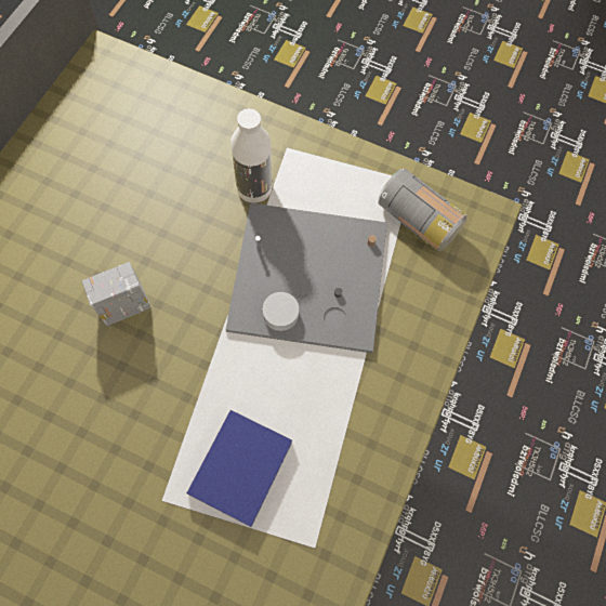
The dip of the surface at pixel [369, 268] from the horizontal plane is 0°.
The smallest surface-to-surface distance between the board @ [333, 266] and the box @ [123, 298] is 112 millimetres.
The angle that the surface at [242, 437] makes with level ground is 0°.
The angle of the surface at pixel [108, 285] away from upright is 90°.
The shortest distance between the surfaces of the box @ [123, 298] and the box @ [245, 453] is 192 millimetres.
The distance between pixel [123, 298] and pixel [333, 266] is 300 millimetres.
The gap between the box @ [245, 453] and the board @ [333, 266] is 111 millimetres.
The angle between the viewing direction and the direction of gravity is 21°.
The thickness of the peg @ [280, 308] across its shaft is 50 millimetres.
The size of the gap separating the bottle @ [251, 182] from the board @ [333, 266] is 6 millimetres.
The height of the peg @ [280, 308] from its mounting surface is 21 millimetres.
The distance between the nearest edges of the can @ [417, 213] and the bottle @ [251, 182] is 162 millimetres.
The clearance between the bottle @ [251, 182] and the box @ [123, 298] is 202 millimetres.
